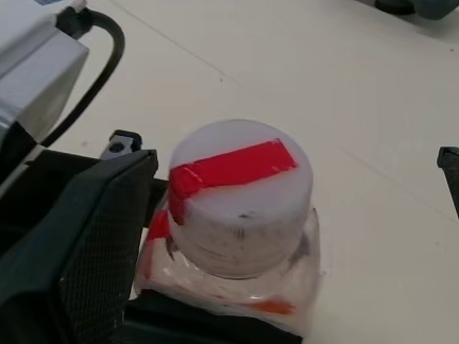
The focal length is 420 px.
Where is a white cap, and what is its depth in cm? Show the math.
Position in the image: (237, 229)
Edge pixels: (187, 198), (310, 200)
Size in the image = √((310 - 187)² + (200 - 198)²) = 123 px
Physical size ≈ 2.9 cm
Distance = focal length · physical size / size in the image = 420 · 2.9 / 123 = 9.9 cm
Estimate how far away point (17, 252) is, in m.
0.061
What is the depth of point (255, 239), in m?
0.096
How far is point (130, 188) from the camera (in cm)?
8.5
